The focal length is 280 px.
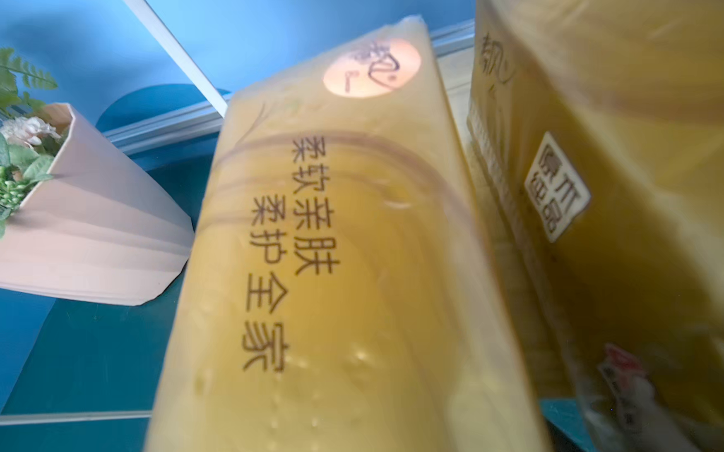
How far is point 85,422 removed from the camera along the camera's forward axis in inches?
12.72

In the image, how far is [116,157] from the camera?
310mm

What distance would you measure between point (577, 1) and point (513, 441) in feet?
0.343

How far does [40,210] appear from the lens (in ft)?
0.790

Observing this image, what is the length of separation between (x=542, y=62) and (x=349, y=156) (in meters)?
0.061

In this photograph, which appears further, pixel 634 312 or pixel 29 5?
pixel 29 5

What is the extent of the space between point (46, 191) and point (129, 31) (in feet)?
0.783

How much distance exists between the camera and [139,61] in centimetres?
39.3

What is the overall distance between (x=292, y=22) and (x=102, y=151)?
9.87 inches

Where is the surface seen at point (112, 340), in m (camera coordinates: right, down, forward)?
(-0.334, 0.144, 0.364)

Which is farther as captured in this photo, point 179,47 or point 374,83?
point 179,47

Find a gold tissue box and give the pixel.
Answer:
(332, 271)

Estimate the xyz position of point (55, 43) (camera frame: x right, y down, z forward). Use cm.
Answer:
(-41.1, -23.0, 37.5)

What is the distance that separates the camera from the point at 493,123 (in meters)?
0.116

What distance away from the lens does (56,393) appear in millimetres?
354

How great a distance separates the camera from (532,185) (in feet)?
0.314

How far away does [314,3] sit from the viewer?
12.86 inches

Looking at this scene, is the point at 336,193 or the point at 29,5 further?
the point at 29,5
